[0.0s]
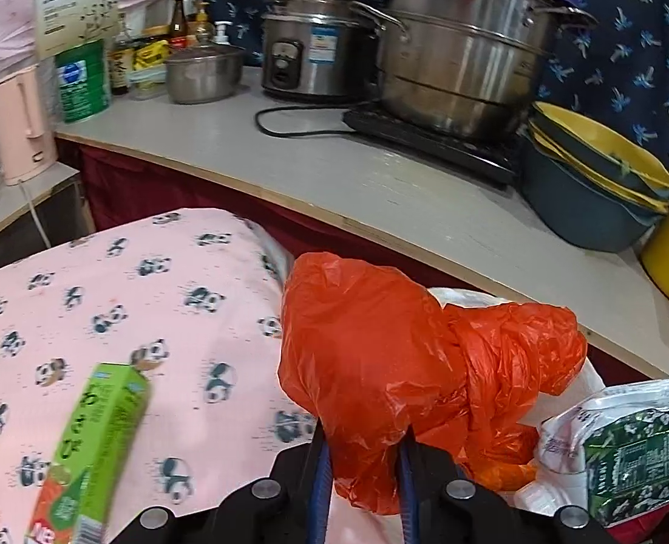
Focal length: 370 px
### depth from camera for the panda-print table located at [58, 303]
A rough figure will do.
Roughly 31 centimeters from the viewpoint.

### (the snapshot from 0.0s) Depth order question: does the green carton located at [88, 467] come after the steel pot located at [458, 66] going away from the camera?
No

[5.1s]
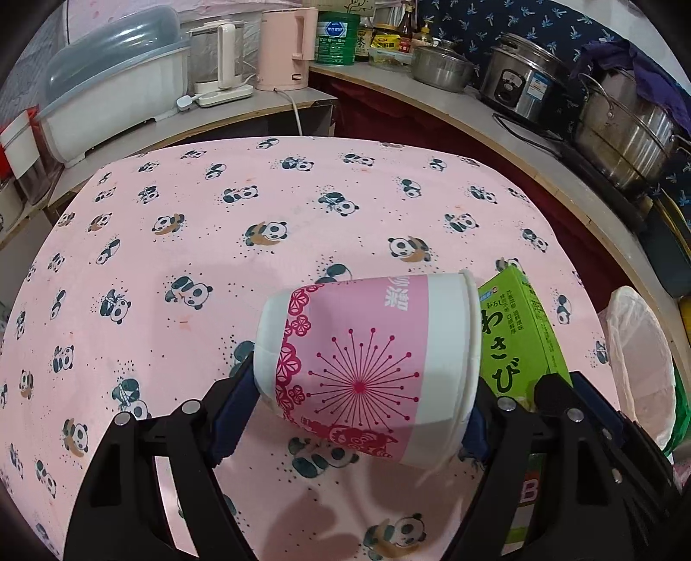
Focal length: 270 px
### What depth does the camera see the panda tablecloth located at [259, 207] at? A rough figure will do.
23 centimeters.

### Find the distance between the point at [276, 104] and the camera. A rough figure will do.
It's about 48 centimeters away.

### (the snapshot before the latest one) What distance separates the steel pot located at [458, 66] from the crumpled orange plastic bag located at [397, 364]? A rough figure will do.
roughly 49 centimeters

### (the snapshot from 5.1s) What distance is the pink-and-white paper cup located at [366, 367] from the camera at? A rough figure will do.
9 centimeters from the camera.

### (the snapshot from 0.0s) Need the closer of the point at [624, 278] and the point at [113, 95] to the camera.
The point at [624, 278] is closer to the camera.

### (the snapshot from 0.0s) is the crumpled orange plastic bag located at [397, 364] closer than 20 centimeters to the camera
Yes

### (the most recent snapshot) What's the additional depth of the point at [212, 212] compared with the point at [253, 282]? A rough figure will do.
It's 4 centimeters deeper.

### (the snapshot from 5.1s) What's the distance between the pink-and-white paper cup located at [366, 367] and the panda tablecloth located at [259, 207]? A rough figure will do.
My estimate is 19 centimeters.

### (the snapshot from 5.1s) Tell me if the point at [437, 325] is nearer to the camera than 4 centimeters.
No

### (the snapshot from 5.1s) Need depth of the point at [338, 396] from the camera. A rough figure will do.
9 centimeters or so.

